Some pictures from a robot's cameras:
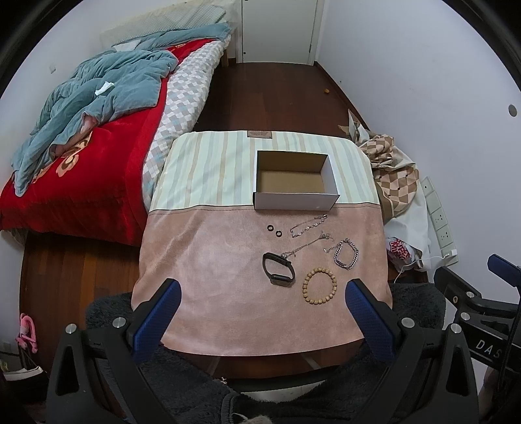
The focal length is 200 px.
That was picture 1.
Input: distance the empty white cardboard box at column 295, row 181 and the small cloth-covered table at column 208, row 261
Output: roughly 28.0cm
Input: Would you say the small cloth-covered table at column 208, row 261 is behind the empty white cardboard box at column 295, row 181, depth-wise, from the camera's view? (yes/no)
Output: no
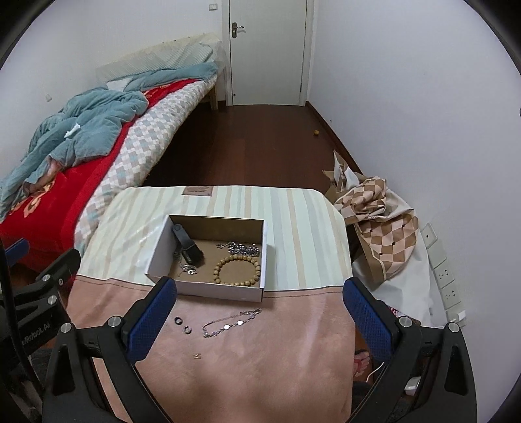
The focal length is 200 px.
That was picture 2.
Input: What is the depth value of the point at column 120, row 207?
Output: roughly 43.3cm
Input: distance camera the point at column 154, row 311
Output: roughly 7.7cm
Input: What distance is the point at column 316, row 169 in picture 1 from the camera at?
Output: roughly 49.2cm
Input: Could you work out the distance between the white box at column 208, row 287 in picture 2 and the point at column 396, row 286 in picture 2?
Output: roughly 66.0cm
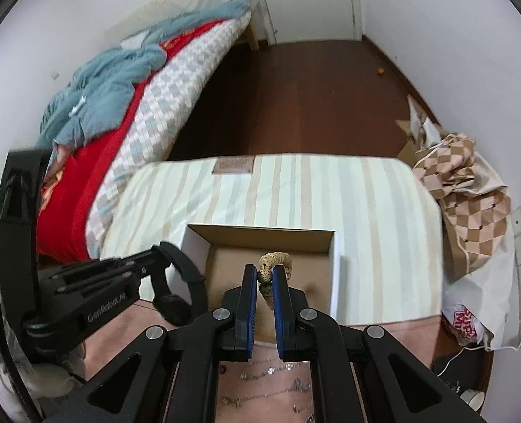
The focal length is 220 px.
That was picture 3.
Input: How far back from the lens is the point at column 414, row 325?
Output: roughly 19.5cm
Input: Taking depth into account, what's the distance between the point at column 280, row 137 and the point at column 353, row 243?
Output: roughly 85.0cm
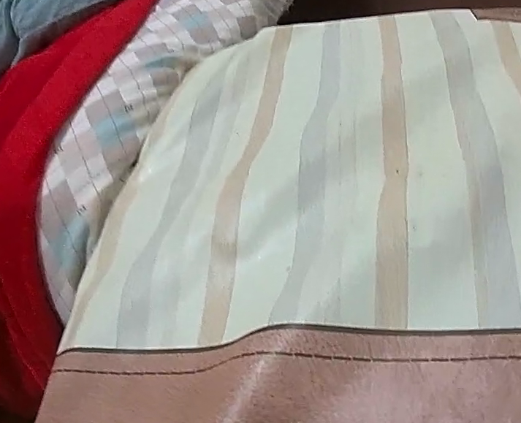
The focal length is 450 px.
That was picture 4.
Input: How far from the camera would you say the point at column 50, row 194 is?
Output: roughly 27.5cm
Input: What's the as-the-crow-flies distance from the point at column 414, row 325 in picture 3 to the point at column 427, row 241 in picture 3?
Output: roughly 11.5cm
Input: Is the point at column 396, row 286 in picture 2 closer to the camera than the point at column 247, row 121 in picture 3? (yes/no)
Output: yes
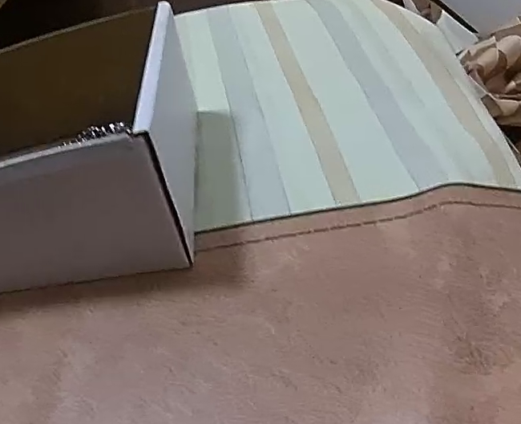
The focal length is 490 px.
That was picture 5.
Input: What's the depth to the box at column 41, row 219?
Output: roughly 17.5cm
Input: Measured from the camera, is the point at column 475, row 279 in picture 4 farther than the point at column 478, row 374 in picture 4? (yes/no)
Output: yes
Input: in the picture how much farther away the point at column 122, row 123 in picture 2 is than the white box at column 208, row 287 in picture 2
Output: roughly 35.9cm
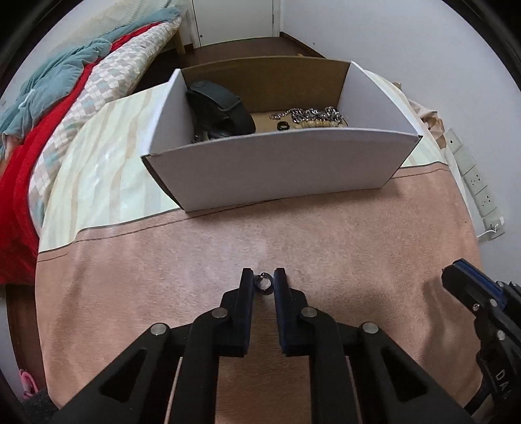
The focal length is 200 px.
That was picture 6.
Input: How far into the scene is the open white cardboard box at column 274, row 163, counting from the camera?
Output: roughly 11.4cm
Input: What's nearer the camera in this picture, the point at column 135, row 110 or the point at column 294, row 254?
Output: the point at column 294, row 254
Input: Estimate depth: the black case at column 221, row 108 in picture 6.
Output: roughly 14.1cm
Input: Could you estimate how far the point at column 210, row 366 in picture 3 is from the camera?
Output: roughly 4.8cm
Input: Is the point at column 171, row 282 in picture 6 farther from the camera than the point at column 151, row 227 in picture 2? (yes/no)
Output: no
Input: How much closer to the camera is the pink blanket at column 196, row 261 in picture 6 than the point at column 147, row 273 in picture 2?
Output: 12.8cm
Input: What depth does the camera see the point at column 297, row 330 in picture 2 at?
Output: roughly 28.1cm
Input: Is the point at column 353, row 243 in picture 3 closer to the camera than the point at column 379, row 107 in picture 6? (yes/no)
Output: no
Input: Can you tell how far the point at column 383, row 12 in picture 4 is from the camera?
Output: roughly 127.1cm
